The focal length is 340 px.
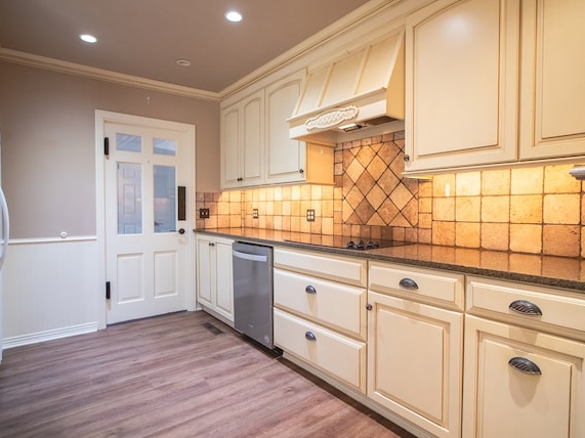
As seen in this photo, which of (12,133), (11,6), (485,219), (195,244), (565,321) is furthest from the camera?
(195,244)

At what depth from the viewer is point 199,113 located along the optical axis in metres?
3.93

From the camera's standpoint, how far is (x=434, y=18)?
1.80 m

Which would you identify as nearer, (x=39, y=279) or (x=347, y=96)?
(x=347, y=96)

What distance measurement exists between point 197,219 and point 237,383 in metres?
2.12

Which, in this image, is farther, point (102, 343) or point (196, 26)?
point (102, 343)

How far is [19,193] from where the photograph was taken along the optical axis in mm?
2990

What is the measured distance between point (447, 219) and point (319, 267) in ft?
2.83

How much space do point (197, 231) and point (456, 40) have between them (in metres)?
3.03

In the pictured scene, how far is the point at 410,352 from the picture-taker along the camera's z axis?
1.64 metres

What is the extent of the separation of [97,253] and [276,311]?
195cm

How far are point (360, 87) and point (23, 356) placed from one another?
129 inches

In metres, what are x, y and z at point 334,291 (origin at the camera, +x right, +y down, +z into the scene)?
(0.26, 0.44, 2.06)

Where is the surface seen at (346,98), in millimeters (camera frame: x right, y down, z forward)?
(343, -757, 2111)

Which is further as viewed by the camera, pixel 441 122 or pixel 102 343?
pixel 102 343

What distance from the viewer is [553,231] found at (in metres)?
1.63

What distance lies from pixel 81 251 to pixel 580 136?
148 inches

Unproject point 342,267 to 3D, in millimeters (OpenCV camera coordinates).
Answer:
(297, 286, 1979)

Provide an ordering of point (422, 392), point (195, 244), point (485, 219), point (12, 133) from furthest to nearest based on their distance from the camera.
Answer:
point (195, 244) → point (12, 133) → point (485, 219) → point (422, 392)

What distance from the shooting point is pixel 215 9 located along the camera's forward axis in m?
2.26

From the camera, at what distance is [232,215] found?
4228mm

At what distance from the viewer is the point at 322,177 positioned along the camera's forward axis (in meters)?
2.83

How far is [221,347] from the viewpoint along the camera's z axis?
113 inches
